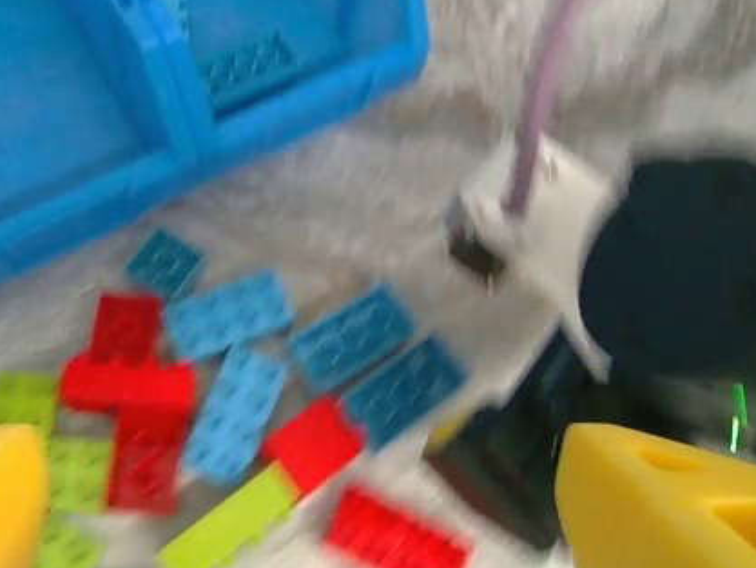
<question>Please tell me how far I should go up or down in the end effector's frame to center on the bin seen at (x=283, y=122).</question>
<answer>0.062 meters down</answer>
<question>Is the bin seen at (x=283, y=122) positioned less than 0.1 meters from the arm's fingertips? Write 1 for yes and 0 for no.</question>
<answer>0</answer>
